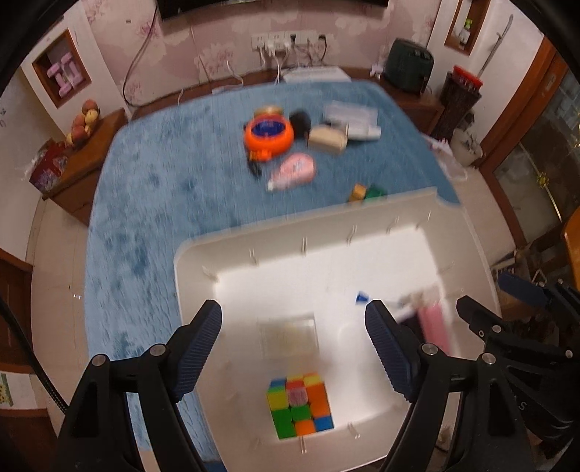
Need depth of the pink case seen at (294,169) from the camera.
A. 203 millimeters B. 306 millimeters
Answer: B.
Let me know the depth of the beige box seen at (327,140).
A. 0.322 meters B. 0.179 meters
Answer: A.
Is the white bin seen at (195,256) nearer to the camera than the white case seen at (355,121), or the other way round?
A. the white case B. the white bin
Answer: B.
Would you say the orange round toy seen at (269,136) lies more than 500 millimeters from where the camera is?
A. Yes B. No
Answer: B.
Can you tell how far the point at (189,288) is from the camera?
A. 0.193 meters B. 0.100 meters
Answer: A.
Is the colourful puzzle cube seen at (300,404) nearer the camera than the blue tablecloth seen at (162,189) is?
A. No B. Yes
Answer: B.
